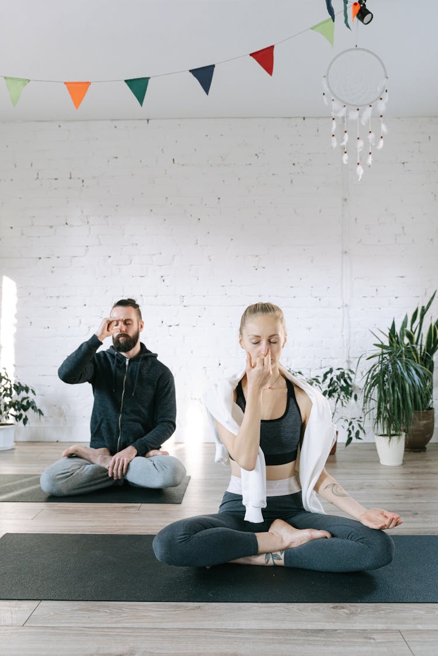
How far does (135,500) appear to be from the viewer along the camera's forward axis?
2.82 m

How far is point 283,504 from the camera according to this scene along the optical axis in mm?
2002

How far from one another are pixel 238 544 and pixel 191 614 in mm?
322

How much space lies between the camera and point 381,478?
3.34 metres

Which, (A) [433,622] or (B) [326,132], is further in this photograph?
(B) [326,132]

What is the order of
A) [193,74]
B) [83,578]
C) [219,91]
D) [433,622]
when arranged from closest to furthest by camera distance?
[433,622] → [83,578] → [193,74] → [219,91]

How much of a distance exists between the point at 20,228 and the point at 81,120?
1.03 metres

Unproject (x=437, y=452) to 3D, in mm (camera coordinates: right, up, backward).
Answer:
(1605, -913, -4238)

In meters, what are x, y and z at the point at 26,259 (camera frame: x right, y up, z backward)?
(-1.59, 0.57, -4.77)

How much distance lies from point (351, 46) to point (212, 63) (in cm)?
88

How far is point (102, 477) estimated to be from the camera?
2992 mm

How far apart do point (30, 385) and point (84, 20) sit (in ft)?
9.10

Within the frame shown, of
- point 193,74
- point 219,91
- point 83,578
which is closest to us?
point 83,578

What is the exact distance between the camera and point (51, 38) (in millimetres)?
3438

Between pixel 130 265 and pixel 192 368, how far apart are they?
99cm

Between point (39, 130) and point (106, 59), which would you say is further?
point (39, 130)

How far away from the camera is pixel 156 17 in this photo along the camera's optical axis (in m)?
3.20

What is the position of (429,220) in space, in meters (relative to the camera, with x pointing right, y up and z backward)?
(1.71, 0.88, -4.69)

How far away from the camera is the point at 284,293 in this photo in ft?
15.4

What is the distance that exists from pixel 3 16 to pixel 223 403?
8.65ft

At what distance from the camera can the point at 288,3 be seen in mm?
3072

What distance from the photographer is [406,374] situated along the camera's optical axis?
3.82m

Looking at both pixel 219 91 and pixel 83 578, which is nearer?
pixel 83 578
